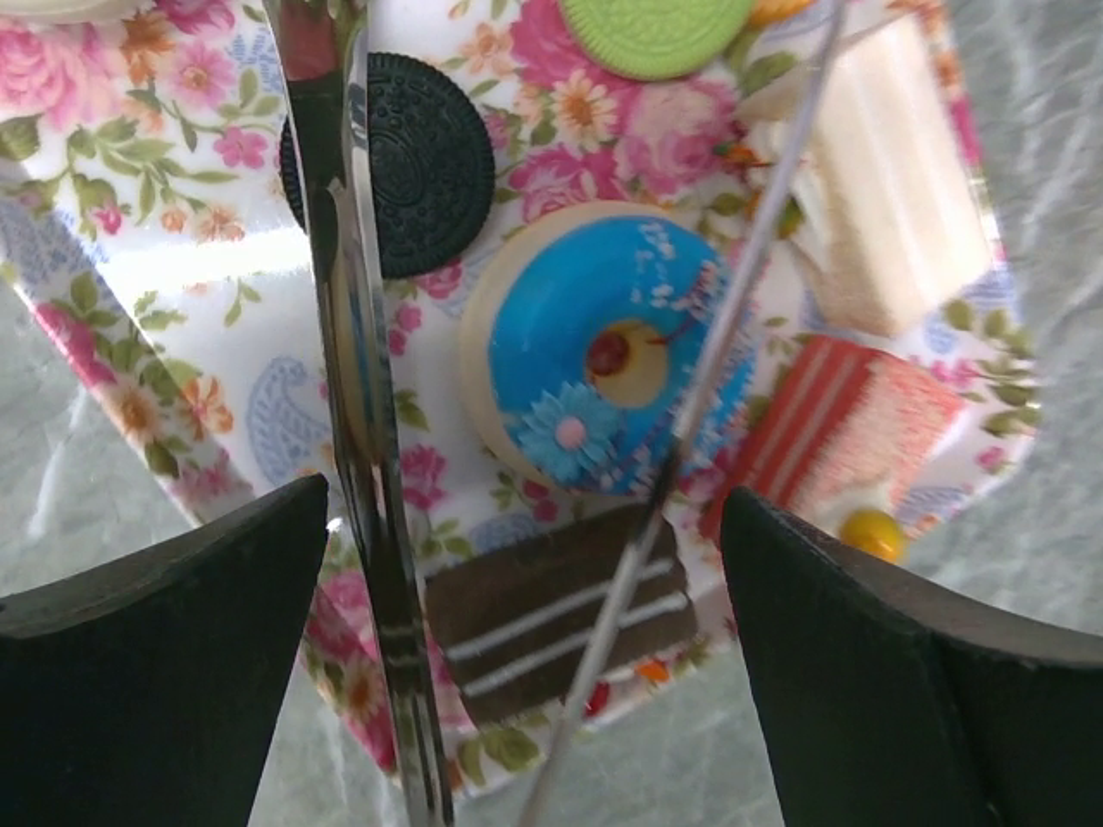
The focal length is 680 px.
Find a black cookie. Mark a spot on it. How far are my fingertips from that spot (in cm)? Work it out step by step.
Where the fingertips would meet: at (522, 498), depth: about 14.9 cm
Black cookie: at (423, 164), depth: about 14.4 cm
Forward = object depth - fingertip depth = 14.4 - 14.9 = -0.5 cm
Right of the fingertips: about -2.1 cm
Down from the fingertips: about -7.2 cm
Straight-line distance = sqrt(forward^2 + right^2 + down^2) = sqrt((-0.5)^2 + (-2.1)^2 + (-7.2)^2) = 7.5 cm
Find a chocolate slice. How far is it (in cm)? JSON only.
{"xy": [552, 603], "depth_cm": 16.2}
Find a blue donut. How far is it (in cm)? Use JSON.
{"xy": [602, 354], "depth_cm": 14.9}
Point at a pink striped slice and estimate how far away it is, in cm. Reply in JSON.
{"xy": [845, 429], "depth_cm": 16.0}
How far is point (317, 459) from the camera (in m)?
0.168
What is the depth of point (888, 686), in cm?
7.5
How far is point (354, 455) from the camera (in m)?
0.147
